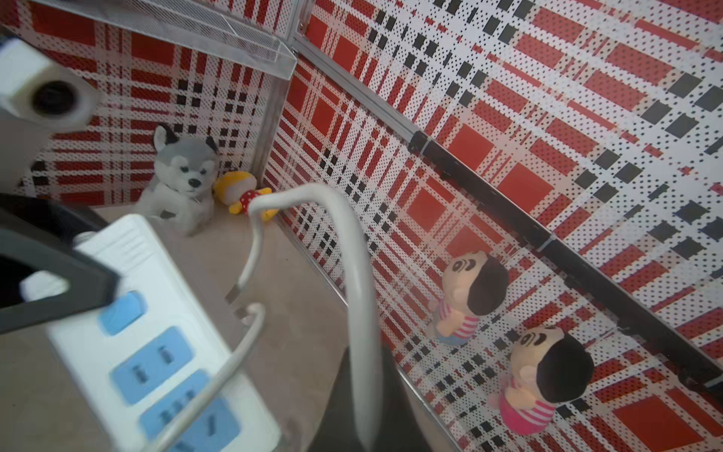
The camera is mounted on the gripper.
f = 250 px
Estimate the distance from the camera to the spot at (403, 25). Use a full sentence. Answer: From where the picture was taken, the spot at (403, 25) is about 510 mm away.
How far into the scene is the spot at (236, 47), counting from the camera? Use a full sentence. Answer: The estimated depth of the spot at (236, 47) from the camera is 541 mm.
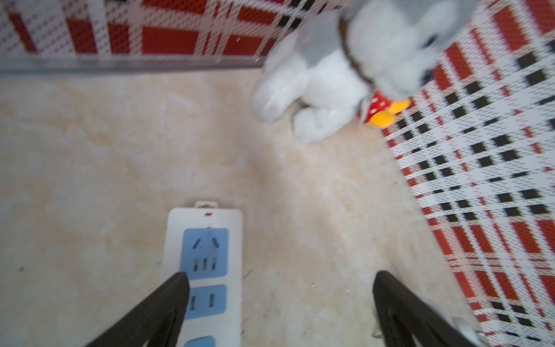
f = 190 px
Estimate the distance from the camera to the spot at (486, 269). Use a full sentence. Answer: From where the picture was taken, the spot at (486, 269) is about 469 mm away.
How far into the scene is the spot at (474, 151), counting from the camera? Use a full sentence. Answer: The estimated depth of the spot at (474, 151) from the camera is 410 mm.
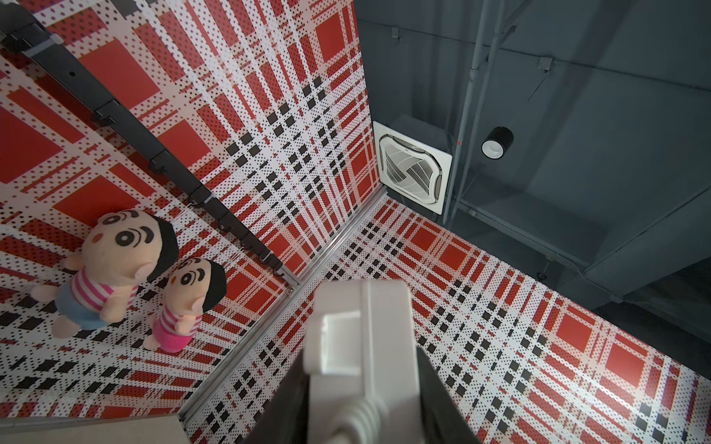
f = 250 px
Estimate the distance from the camera to the spot at (539, 126). Use a full sentence. Answer: From where the picture was taken, the spot at (539, 126) is about 2416 mm away.
How far into the scene is the spot at (191, 192), counting from the camera? Use a full sentence. Answer: The estimated depth of the spot at (191, 192) from the camera is 443 mm.
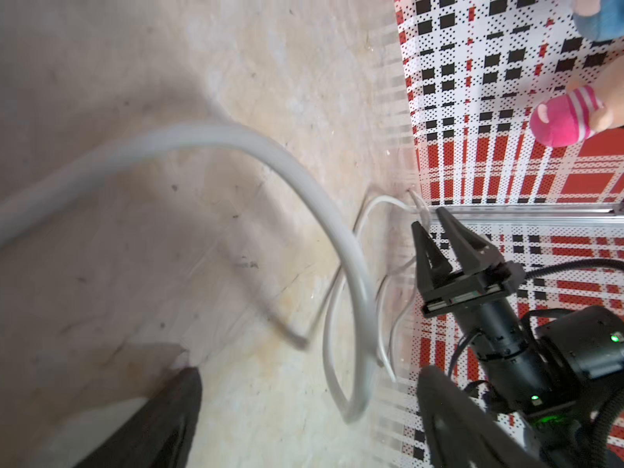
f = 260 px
Estimate the distance from the camera to the spot at (589, 254). Use a full sentence. Answer: From where the picture was taken, the spot at (589, 254) is about 622 mm away.
How far into the scene is the spot at (203, 283), counting from the camera? Use a full sentence. Answer: The estimated depth of the spot at (203, 283) from the camera is 102 mm.
